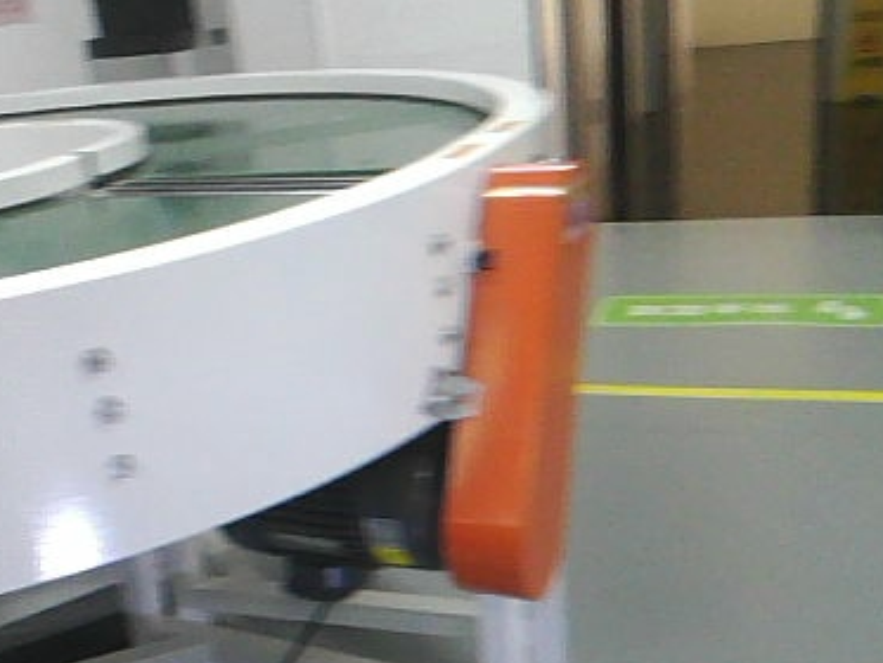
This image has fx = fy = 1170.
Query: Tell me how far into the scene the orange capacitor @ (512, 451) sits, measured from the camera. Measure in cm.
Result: Estimated at 110.1 cm.
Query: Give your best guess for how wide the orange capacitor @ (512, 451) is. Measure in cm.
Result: I'd say 10.9 cm.
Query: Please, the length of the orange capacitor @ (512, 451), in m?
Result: close to 0.420 m
